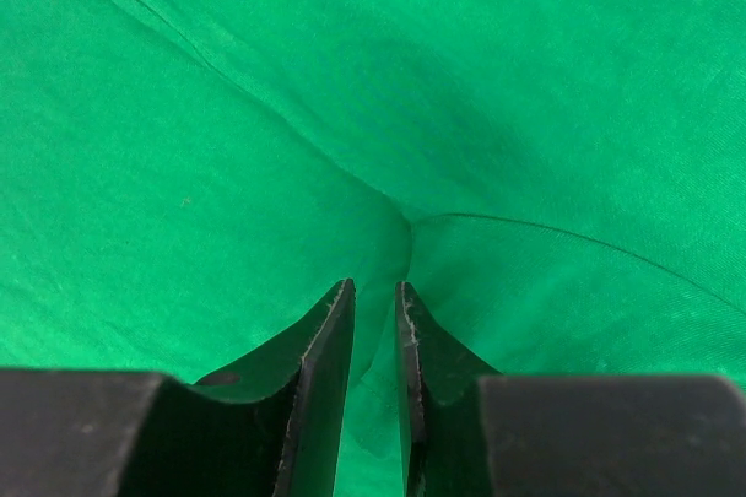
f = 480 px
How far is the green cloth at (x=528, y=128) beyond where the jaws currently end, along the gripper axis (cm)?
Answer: 4.6
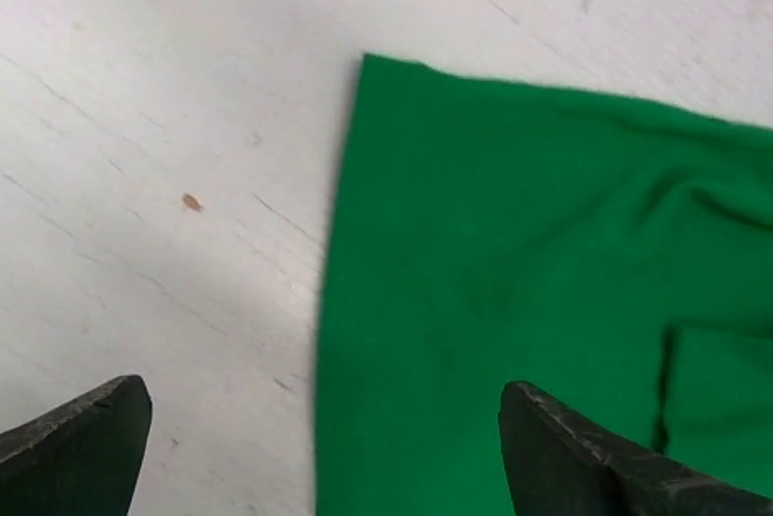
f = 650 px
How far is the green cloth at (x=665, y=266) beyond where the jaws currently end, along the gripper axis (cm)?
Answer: 8.0
